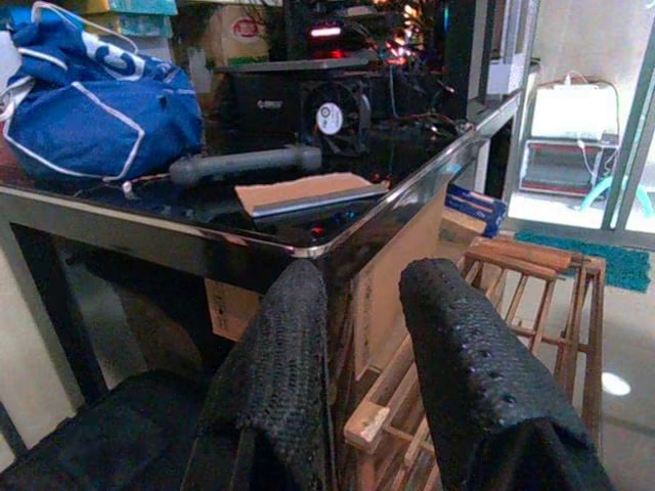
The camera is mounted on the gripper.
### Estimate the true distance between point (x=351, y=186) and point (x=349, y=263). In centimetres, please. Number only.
11.1

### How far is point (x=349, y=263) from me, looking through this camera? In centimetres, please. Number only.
44.5

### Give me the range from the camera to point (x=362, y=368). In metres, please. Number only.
0.584

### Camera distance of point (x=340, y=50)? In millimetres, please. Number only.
876

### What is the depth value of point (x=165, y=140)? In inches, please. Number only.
24.4

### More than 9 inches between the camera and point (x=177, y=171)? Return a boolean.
true

